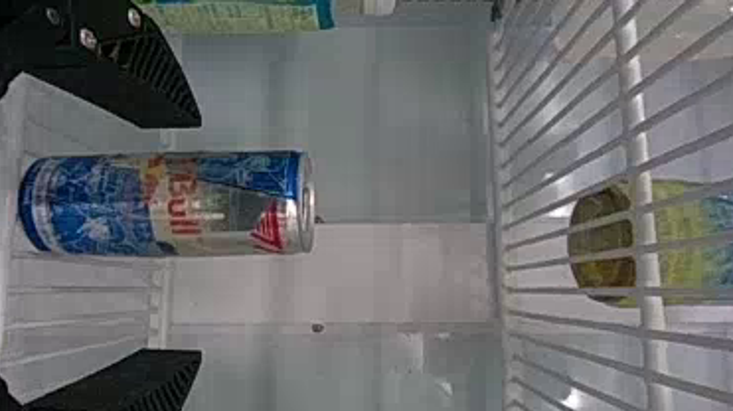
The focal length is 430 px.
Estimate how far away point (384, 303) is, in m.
0.35
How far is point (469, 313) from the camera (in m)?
0.35
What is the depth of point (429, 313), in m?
0.35
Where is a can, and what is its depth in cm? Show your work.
Location: (200, 202)
Edge pixels: (18, 208), (313, 202)
Apparent size = sqrt((313 - 18)**2 + (208 - 202)**2) = 295 px
Physical size ~ 13.4 cm
Distance = focal length * physical size / apparent size = 430 * 13.4 / 295 = 19.5 cm
